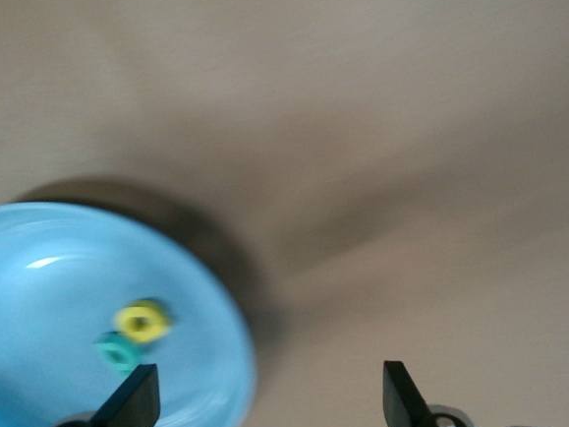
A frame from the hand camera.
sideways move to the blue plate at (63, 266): 12.3 cm to the left
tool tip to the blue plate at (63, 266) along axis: 5.5 cm
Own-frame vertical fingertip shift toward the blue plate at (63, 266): Up
